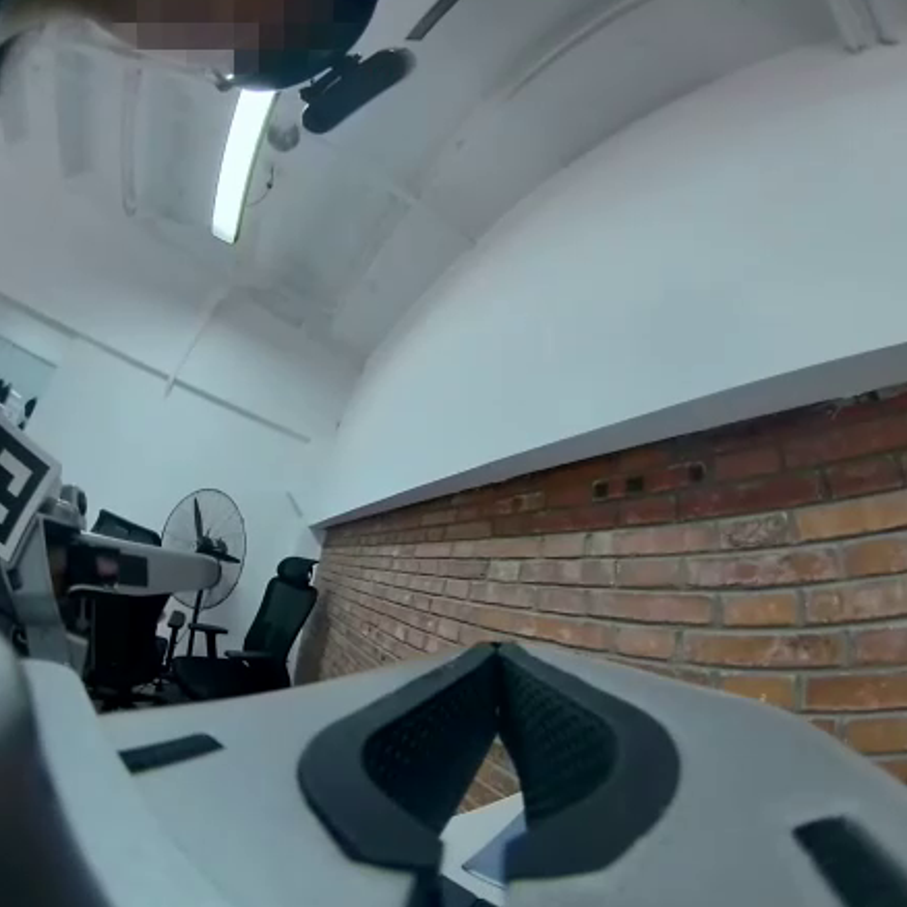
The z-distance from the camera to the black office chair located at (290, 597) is 154 centimetres.
